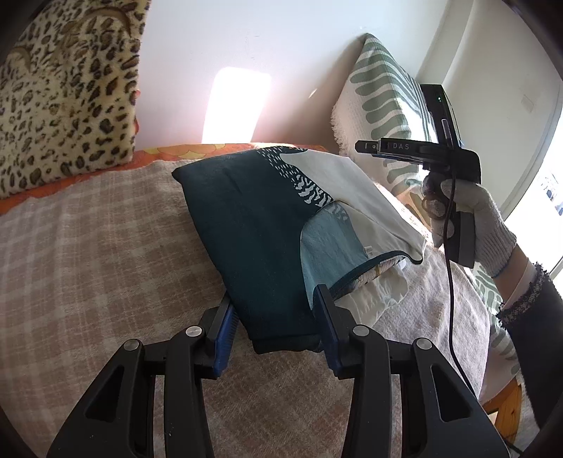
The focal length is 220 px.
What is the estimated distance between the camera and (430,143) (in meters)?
0.172

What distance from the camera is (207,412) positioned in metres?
0.103

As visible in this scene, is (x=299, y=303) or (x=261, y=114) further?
(x=261, y=114)

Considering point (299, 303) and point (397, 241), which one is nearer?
point (299, 303)

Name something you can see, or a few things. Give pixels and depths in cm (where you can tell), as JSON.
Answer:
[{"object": "leopard-print cushion", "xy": [63, 88]}, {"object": "small garment", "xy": [267, 226], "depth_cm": 16.3}, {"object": "checked beige blanket", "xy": [88, 254]}]

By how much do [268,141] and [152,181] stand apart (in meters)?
0.407

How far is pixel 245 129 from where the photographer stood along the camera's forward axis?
0.499 meters

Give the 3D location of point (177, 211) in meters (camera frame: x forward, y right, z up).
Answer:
(0.218, -0.109, 0.024)

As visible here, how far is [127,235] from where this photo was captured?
177 millimetres

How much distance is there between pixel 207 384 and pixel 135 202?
20.2cm

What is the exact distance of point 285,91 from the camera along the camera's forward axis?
469 mm

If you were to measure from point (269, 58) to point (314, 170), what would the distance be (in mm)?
346

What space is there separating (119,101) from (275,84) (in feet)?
1.201

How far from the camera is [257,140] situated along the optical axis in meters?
0.544

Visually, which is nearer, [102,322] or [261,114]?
[102,322]

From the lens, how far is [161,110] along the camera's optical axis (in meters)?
0.339

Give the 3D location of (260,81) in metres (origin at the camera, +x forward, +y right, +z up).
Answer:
(0.412, -0.041, 0.354)

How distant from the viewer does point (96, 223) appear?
0.168 metres
